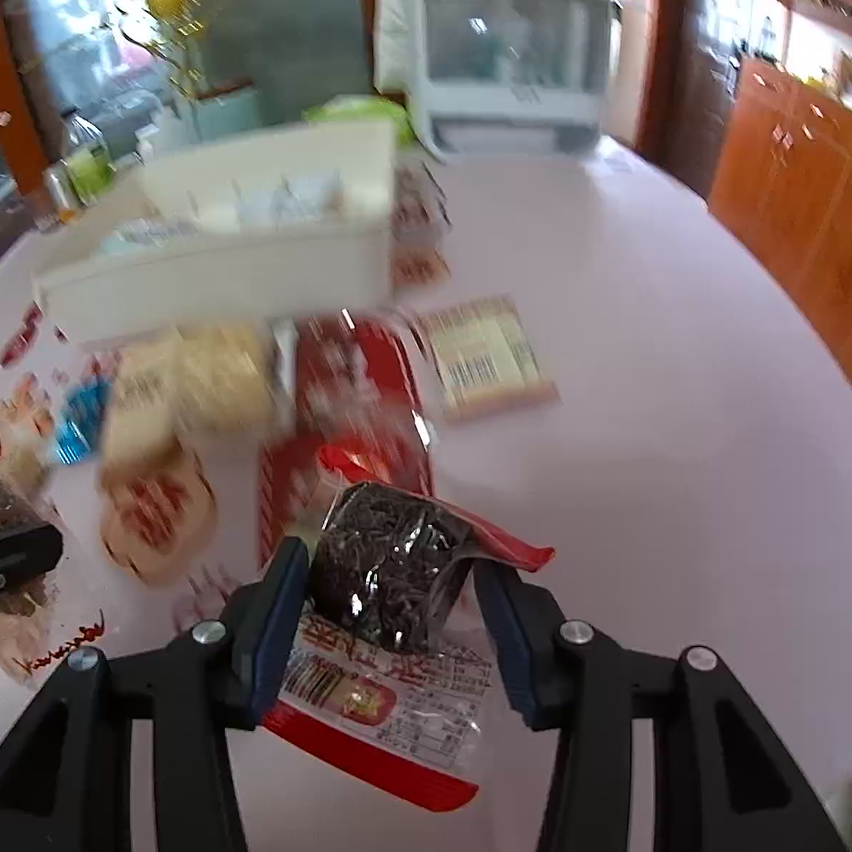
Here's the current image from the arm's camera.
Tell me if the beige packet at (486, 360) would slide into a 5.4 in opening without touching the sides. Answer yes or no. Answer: yes
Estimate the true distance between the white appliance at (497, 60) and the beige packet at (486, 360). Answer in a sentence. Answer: The Euclidean distance from the white appliance at (497, 60) to the beige packet at (486, 360) measures 43 cm.
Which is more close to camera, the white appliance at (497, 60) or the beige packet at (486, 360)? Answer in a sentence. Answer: The nearer to the camera, of the white appliance at (497, 60) and the beige packet at (486, 360), is the beige packet.
